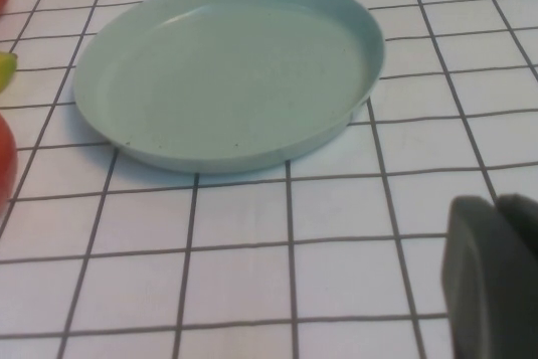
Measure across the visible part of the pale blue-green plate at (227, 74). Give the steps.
Real size ≈ 18.2 cm
Opposite edges: (76, 101), (383, 49)
Size in pixels = √((383 - 76)² + (101 - 49)²) = 311 px
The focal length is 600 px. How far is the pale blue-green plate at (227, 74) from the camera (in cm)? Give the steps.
Distance from the camera = focal length × real size / size in pixels = 600 × 18.2 / 311 = 35.1 cm
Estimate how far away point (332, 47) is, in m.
0.390
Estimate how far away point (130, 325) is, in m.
0.256
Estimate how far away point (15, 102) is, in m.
0.385
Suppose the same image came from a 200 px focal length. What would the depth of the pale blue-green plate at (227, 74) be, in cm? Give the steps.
Distance from the camera = focal length × real size / size in pixels = 200 × 18.2 / 311 = 11.7 cm
